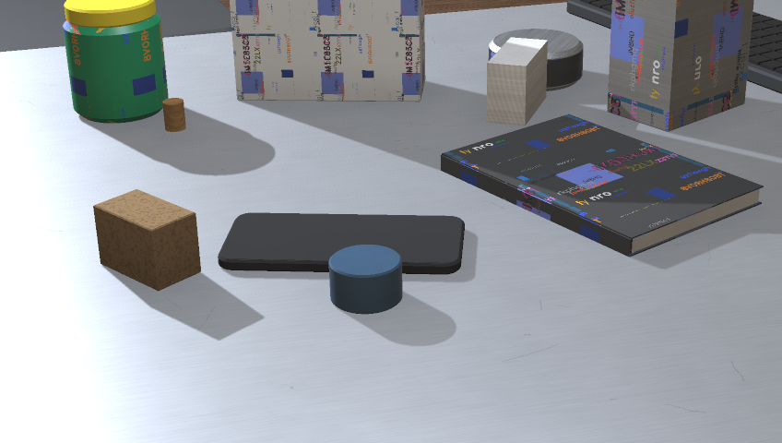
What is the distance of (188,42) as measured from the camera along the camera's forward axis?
134.0 centimetres

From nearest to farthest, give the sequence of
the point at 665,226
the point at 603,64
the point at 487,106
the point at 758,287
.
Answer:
the point at 758,287
the point at 665,226
the point at 487,106
the point at 603,64

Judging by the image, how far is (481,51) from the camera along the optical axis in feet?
4.24

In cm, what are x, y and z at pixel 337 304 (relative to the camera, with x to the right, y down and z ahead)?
(-3.3, 5.1, 81.7)

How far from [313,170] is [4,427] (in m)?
0.38

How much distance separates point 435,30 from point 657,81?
342mm

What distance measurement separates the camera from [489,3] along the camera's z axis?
4.13 meters

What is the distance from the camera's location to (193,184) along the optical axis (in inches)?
39.54

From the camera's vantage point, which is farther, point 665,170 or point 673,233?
point 665,170

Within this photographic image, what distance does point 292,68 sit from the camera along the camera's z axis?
45.63 inches

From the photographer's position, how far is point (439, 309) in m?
0.81

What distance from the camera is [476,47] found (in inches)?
51.26

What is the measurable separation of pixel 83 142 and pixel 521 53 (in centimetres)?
37.0

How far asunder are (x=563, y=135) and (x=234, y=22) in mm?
308

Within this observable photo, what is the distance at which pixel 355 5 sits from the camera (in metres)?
1.13

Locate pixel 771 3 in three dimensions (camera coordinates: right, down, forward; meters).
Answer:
(0.407, -0.233, 1.421)

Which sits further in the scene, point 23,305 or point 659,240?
point 659,240
